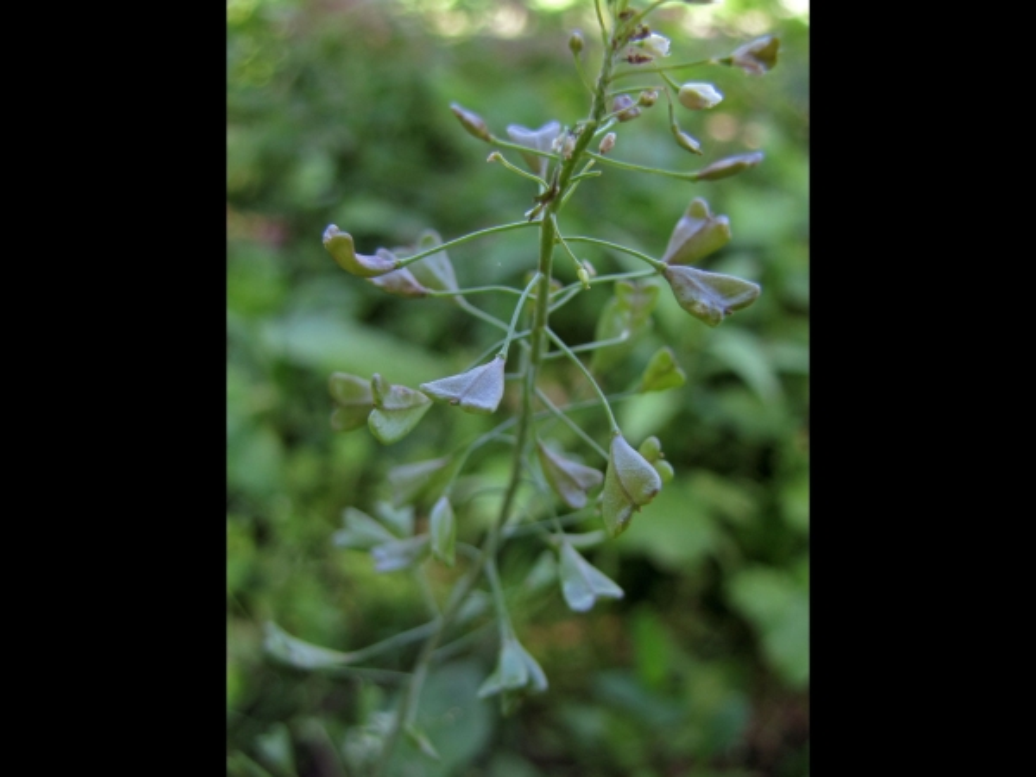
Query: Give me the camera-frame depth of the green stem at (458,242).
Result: 0.094 meters.
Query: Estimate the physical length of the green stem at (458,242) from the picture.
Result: 0.010 meters.
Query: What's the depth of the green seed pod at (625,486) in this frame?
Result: 0.090 meters.
